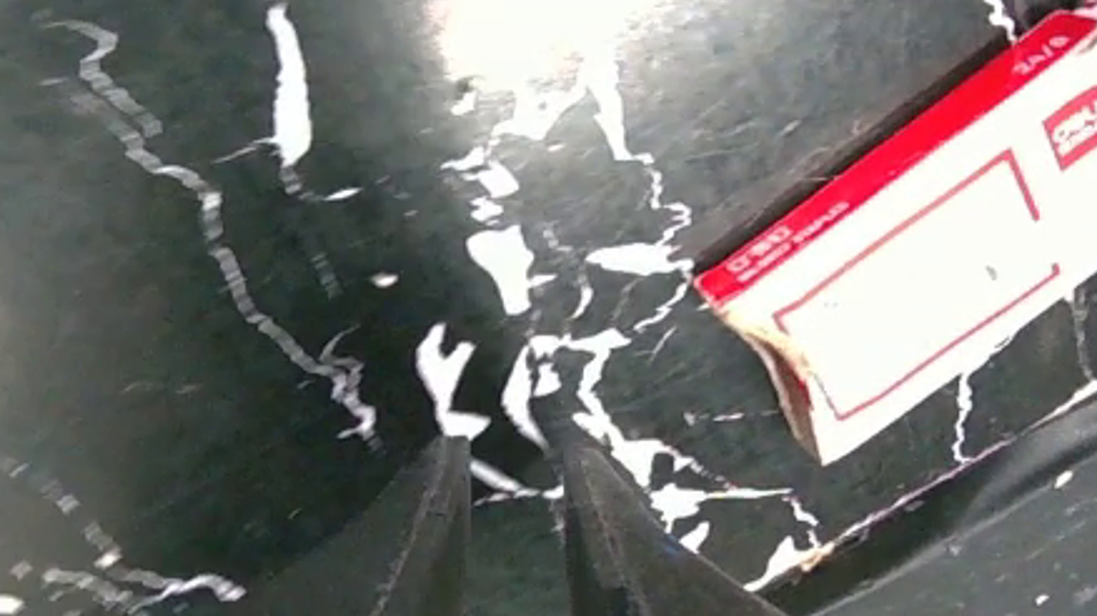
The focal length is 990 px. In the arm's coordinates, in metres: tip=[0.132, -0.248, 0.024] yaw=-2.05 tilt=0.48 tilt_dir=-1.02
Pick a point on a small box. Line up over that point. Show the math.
Small box: at (875, 284)
Going straight down, the gripper lands at: (497, 434)
Error right in the image ≈ 0.055 m
Error up in the image ≈ 0.026 m
Image right, in the arm's axes = (cos(yaw), sin(yaw)) = (cos(-2.05), sin(-2.05)) = (-0.461, -0.887)
Image up, in the arm's axes = (-sin(yaw), cos(yaw)) = (0.887, -0.461)
Move = error right × image right + error up × image up = 0.055 × (-0.461, -0.887) + 0.026 × (0.887, -0.461) = (-0.002, -0.061) m
New position = tip + move = (0.132, -0.248) + (-0.002, -0.061) = (0.130, -0.309) m
Distance to move = √((-0.002)² + (-0.061)²) = 0.061 m
Lined up before the move (within 0.02 m)? 0.061 ≥ 0.02, so no
